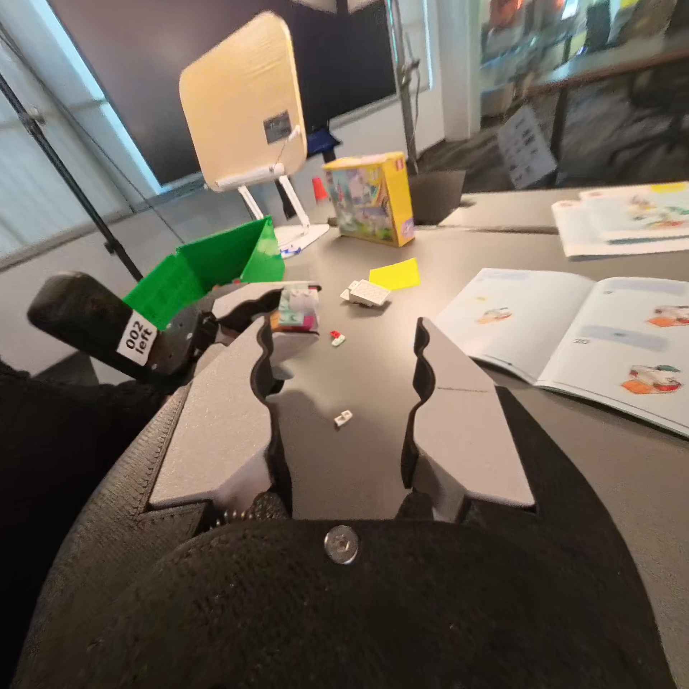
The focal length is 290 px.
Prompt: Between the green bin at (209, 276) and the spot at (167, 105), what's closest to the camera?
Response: The green bin at (209, 276)

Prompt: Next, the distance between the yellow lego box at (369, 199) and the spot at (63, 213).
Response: Around 276.0 cm

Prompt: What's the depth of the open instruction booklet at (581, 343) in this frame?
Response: Around 25.9 cm

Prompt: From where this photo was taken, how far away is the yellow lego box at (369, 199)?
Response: Around 51.8 cm

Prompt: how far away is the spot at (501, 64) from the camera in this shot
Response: Around 452.1 cm

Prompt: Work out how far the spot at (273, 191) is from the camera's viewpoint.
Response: Around 279.2 cm

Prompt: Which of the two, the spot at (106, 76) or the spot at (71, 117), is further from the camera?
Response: The spot at (71, 117)

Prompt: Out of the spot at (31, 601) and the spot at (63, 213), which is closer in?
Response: The spot at (31, 601)

